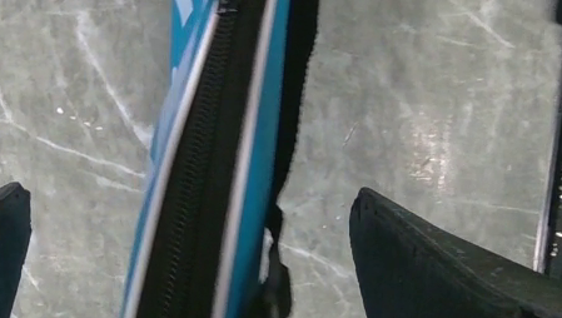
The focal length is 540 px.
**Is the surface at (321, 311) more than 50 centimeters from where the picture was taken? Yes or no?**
No

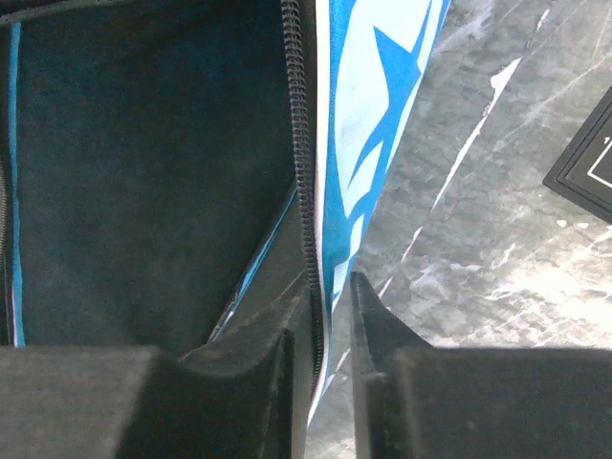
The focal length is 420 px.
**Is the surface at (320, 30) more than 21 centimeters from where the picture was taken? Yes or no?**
No

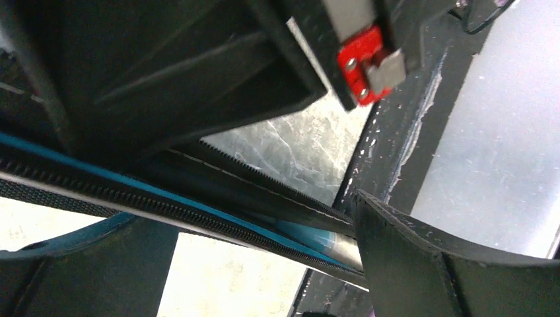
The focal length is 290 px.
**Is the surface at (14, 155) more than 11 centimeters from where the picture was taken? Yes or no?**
No

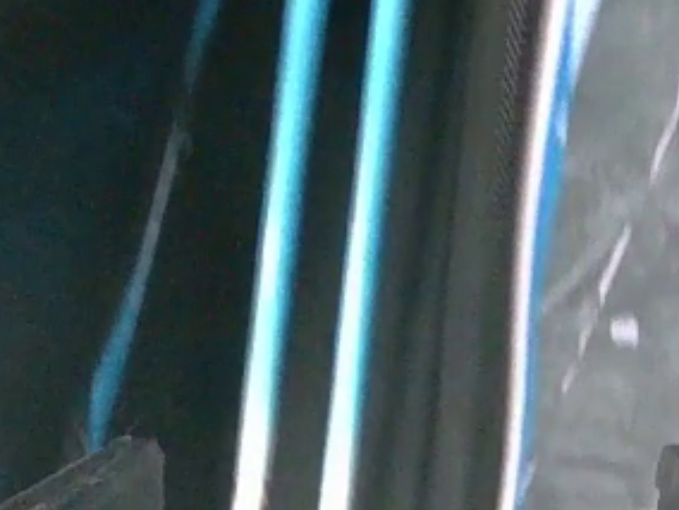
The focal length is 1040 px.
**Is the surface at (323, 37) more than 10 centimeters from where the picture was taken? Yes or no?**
Yes

